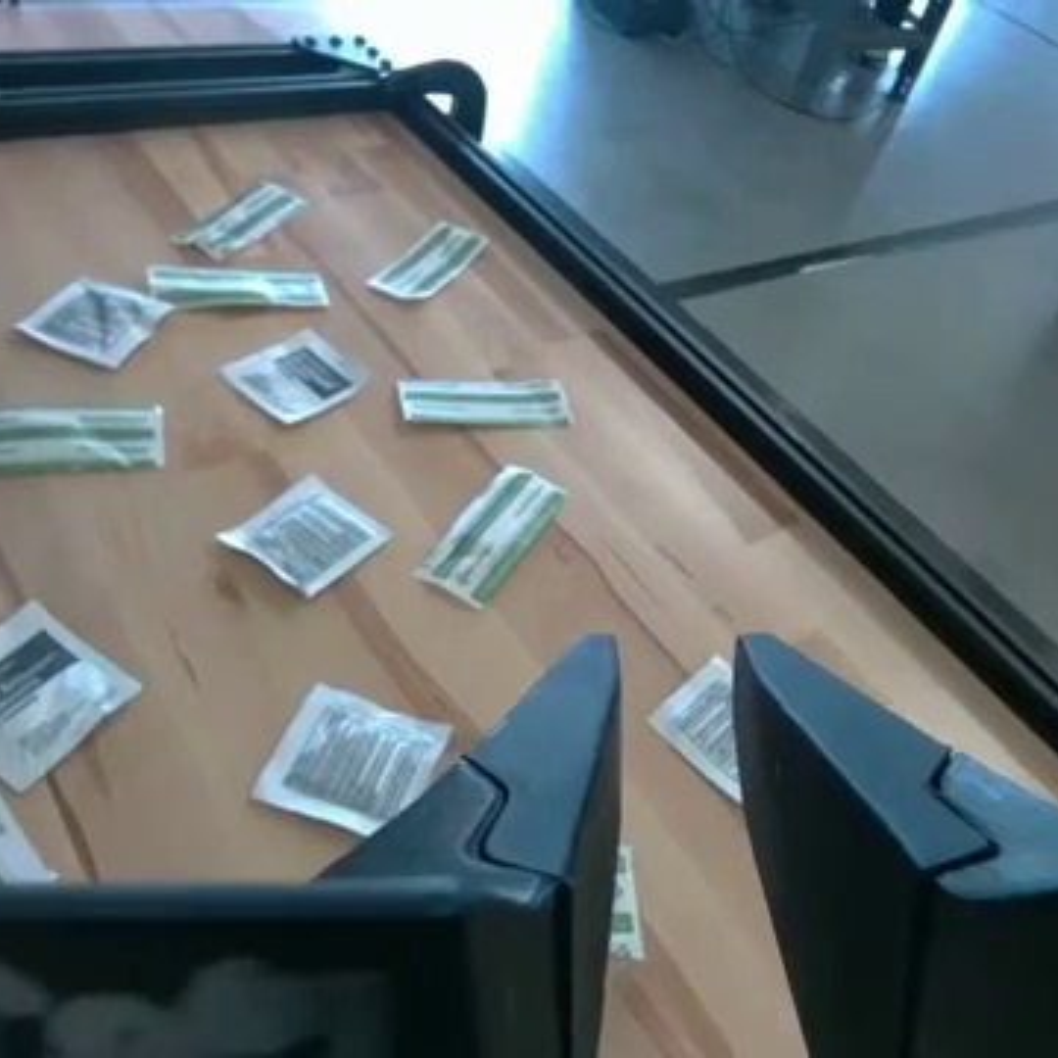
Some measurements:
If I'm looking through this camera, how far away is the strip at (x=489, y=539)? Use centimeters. 43.8 cm
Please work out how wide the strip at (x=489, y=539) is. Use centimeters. 3.7 cm
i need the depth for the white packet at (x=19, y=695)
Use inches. 13.1 in
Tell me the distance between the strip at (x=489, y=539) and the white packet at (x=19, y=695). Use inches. 7.6 in
